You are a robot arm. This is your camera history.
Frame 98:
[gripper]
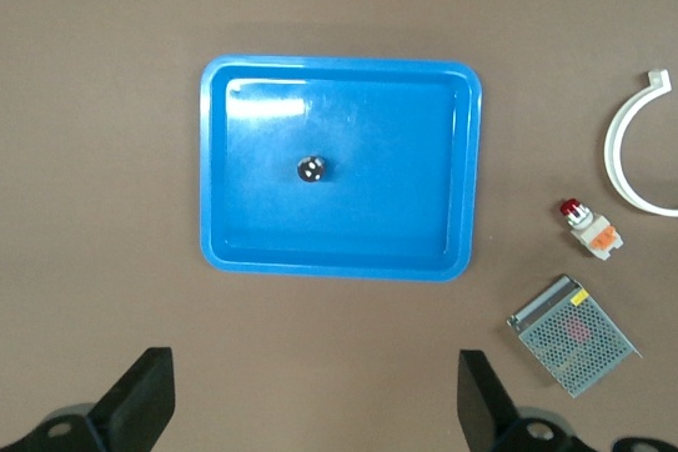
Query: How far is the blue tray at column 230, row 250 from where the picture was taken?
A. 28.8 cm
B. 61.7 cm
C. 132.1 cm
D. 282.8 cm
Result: B
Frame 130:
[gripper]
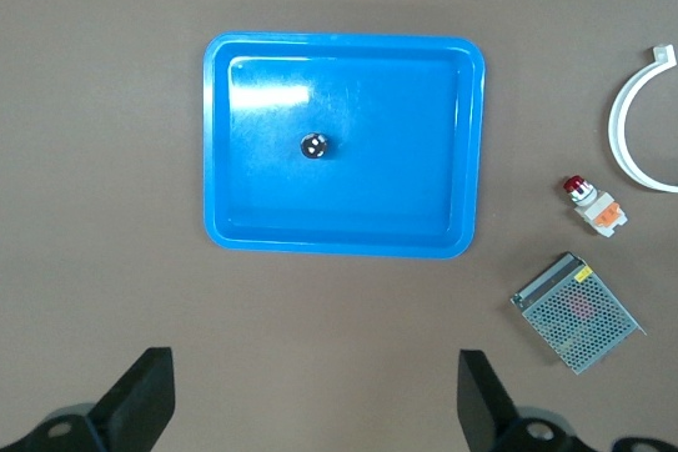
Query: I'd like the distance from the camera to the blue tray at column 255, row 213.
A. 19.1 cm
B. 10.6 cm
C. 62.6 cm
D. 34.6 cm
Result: C
